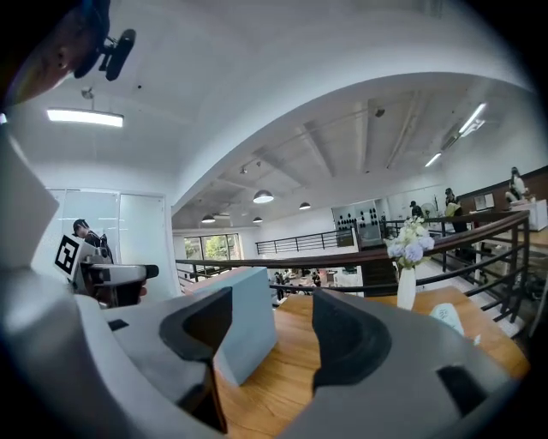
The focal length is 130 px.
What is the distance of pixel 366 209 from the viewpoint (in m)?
6.327

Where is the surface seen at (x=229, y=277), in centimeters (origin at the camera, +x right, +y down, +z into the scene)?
(-13.4, 15.8, 37.1)

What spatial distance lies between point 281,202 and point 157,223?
612.1cm

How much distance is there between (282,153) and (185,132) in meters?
2.675

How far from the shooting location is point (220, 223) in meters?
6.363

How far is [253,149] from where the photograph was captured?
125.7cm

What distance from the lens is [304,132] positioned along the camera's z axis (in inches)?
108.12

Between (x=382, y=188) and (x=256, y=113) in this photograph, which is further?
(x=382, y=188)

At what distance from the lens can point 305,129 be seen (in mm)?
2724

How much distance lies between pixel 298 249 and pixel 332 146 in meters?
5.348

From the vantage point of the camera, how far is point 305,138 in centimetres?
306.2

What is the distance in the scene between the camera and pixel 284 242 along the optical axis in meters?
7.666

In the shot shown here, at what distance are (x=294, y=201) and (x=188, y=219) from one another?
211.62 inches

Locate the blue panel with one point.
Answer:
(248,327)

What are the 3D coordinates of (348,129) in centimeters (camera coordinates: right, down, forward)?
(204.7, -263.7, 278.8)

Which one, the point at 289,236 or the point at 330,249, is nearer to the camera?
the point at 330,249

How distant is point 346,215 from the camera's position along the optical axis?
690.0 centimetres

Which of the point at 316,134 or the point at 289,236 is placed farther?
the point at 289,236
